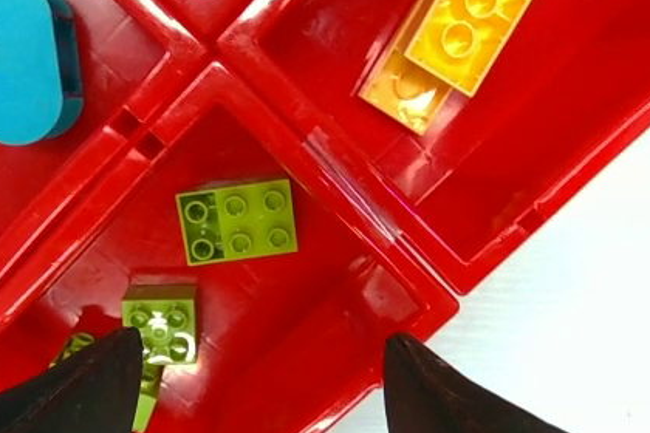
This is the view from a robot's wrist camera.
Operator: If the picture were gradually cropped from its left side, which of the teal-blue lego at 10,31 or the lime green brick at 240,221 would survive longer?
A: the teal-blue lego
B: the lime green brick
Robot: B: the lime green brick
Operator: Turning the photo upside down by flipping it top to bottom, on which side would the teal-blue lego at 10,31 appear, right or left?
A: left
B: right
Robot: A: left
